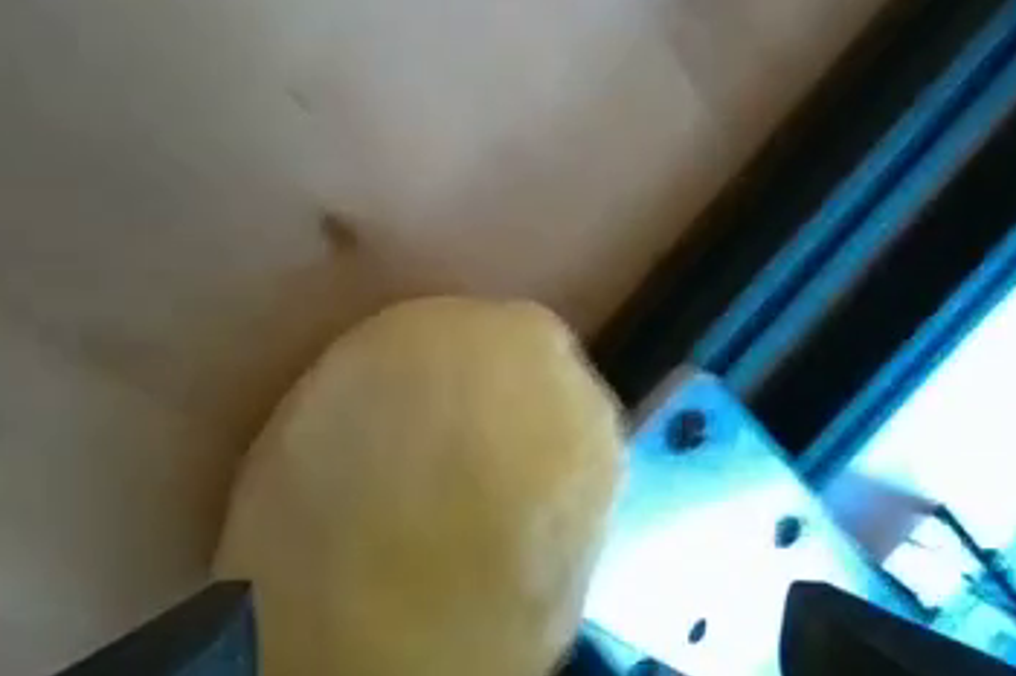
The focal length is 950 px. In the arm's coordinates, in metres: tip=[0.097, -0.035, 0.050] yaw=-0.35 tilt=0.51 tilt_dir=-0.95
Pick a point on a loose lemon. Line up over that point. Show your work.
Loose lemon: pixel (422, 526)
Where the gripper would land: (459, 514)
Offset right in the image ≈ -0.004 m
Offset up in the image ≈ -0.003 m
Image right, in the arm's axes = (cos(yaw), sin(yaw)) = (cos(-0.35), sin(-0.35)) = (0.939, -0.343)
Image up, in the arm's axes = (-sin(yaw), cos(yaw)) = (0.343, 0.939)
Move = offset right · image right + offset up · image up = -0.004 · (0.939, -0.343) + (-0.003) · (0.343, 0.939) = (-0.005, -0.001) m
Goal = tip + move = (0.097, -0.035) + (-0.005, -0.001) = (0.092, -0.036) m
Length of the move = √((-0.005)² + (-0.001)²) = 0.005 m
Lined up before moving (within 0.02 m)? 0.005 < 0.02, so yes
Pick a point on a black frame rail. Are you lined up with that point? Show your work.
Black frame rail: pixel (828, 265)
Where the gripper would land: (459, 514)
Offset right in the image ≈ 0.084 m
Offset up in the image ≈ 0.008 m
Image right, in the arm's axes = (cos(yaw), sin(yaw)) = (cos(-0.35), sin(-0.35)) = (0.939, -0.343)
Image up, in the arm's axes = (-sin(yaw), cos(yaw)) = (0.343, 0.939)
Move = offset right · image right + offset up · image up = 0.084 · (0.939, -0.343) + 0.008 · (0.343, 0.939) = (0.082, -0.021) m
Goal = tip + move = (0.097, -0.035) + (0.082, -0.021) = (0.179, -0.056) m
Length of the move = √(0.082² + (-0.021)²) = 0.085 m
Lined up (within 0.02 m)? 0.085 ≥ 0.02, so no
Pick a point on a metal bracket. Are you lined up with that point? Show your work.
Metal bracket: pixel (727, 483)
Where the gripper would land: (459, 514)
Offset right in the image ≈ 0.067 m
Offset up in the image ≈ -0.031 m (measured parallel to the ground, though from here the point appears above the landing spot)
Image right, in the arm's axes = (cos(yaw), sin(yaw)) = (cos(-0.35), sin(-0.35)) = (0.939, -0.343)
Image up, in the arm's axes = (-sin(yaw), cos(yaw)) = (0.343, 0.939)
Move = offset right · image right + offset up · image up = 0.067 · (0.939, -0.343) + (-0.031) · (0.343, 0.939) = (0.052, -0.052) m
Goal = tip + move = (0.097, -0.035) + (0.052, -0.052) = (0.149, -0.087) m
Length of the move = √(0.052² + (-0.052)²) = 0.074 m
Lined up (within 0.02 m)? 0.074 ≥ 0.02, so no
